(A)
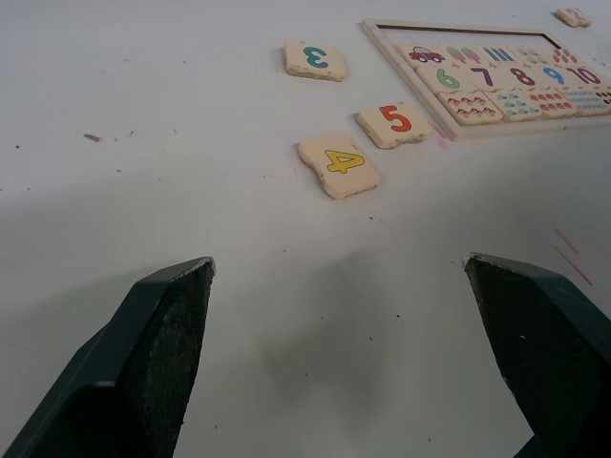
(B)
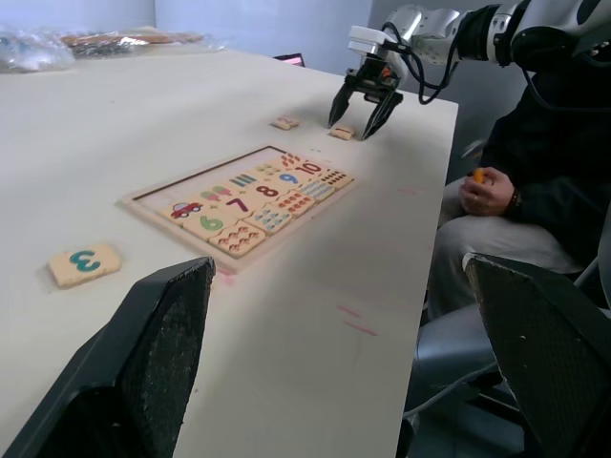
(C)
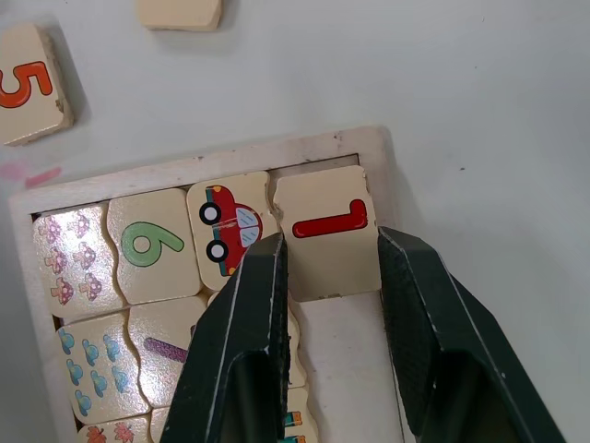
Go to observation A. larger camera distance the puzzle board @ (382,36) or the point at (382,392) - the puzzle board @ (382,36)
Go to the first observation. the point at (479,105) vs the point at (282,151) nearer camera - the point at (282,151)
